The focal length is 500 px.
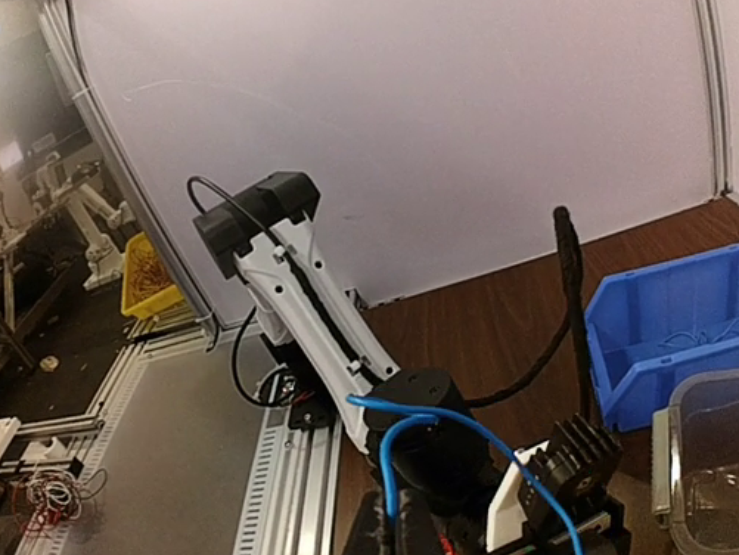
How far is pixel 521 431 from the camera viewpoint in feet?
1.780

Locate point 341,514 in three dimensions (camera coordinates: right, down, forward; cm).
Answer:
(-3.3, 27.4, 53.6)

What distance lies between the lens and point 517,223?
2.730ft

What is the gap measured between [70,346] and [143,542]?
123.98 inches

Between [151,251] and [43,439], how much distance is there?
1.789 feet

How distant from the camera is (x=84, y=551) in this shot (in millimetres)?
587

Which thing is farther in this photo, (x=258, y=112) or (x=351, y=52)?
(x=258, y=112)

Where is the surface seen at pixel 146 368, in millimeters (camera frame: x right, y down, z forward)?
(-459, 191, 956)

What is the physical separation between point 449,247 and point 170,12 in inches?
23.83

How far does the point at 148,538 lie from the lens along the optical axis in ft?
1.913

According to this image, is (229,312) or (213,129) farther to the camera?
(229,312)

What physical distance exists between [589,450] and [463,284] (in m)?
0.649

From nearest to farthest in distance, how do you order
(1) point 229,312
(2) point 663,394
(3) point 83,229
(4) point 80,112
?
1. (2) point 663,394
2. (4) point 80,112
3. (1) point 229,312
4. (3) point 83,229

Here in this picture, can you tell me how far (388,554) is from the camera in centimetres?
7.3

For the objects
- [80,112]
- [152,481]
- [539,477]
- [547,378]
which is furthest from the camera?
[80,112]

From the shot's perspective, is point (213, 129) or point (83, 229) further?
point (83, 229)

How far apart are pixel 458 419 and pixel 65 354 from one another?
3544mm

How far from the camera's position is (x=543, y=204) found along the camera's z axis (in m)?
0.810

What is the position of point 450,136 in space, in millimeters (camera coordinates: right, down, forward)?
(127, -219, 755)

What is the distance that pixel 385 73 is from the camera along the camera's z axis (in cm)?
70.4

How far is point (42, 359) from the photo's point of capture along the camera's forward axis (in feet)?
10.240

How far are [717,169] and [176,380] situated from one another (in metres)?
1.079

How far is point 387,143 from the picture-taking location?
76.5 centimetres
